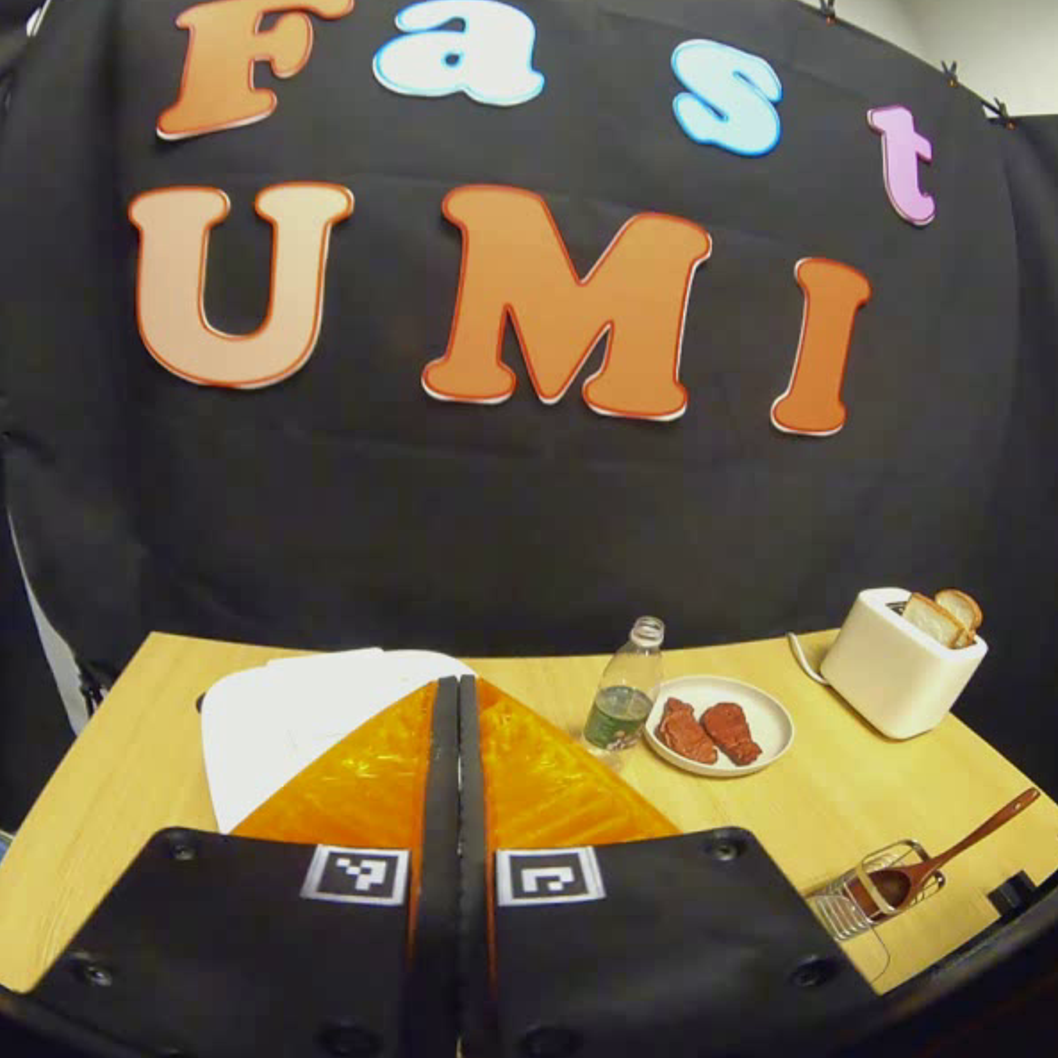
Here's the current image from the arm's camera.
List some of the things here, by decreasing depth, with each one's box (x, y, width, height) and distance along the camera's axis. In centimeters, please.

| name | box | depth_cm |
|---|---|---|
| orange letter | [771, 259, 100, 176] | 70.2 |
| orange letter | [423, 186, 289, 235] | 67.9 |
| orange letter | [128, 182, 225, 207] | 65.8 |
| blue letter | [671, 39, 110, 118] | 62.4 |
| brown fried chicken piece | [655, 698, 62, 66] | 56.7 |
| brown fried chicken piece | [699, 701, 63, 64] | 56.5 |
| white plate | [644, 676, 150, 102] | 55.6 |
| white toaster | [821, 587, 167, 152] | 50.1 |
| glass bottle | [583, 616, 81, 151] | 47.2 |

